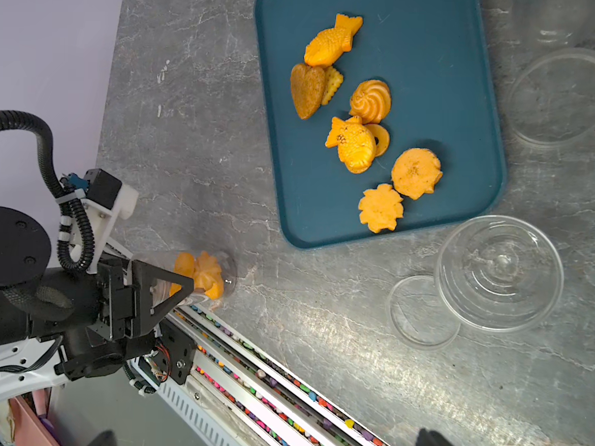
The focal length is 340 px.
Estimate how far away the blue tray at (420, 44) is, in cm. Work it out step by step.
True size ≈ 22.6 cm
Edge pixels: (267, 110), (490, 76)
Size in pixels = √((490 - 267)² + (110 - 76)²) = 226 px
Depth = focal length × true size / size in pixels = 340 × 22.6 / 226 = 34.0 cm
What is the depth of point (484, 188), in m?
0.29
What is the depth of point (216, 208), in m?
0.47
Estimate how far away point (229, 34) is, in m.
0.45
